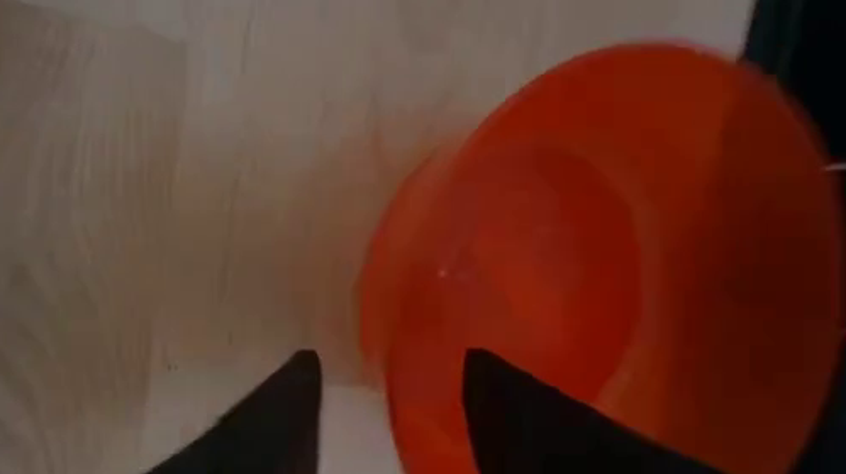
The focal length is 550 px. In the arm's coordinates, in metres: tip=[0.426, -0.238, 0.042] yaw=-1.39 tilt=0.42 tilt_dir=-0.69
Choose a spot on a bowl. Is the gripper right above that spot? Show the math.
Bowl: pixel (614, 256)
Going straight down, the gripper lands at: (354, 346)
Gap right in the picture ≈ 0.066 m
Gap up in the picture ≈ 0.021 m
Picture right, in the arm's axes = (cos(yaw), sin(yaw)) = (cos(-1.39), sin(-1.39)) = (0.180, -0.984)
Picture up, in the arm's axes = (-sin(yaw), cos(yaw)) = (0.984, 0.180)
Move = gap right × picture right + gap up × picture up = 0.066 × (0.180, -0.984) + 0.021 × (0.984, 0.180) = (0.033, -0.061) m
Goal = tip + move = (0.426, -0.238) + (0.033, -0.061) = (0.459, -0.299) m
Length of the move = √(0.033² + (-0.061)²) = 0.069 m
Lined up (within 0.02 m)? 0.069 ≥ 0.02, so no
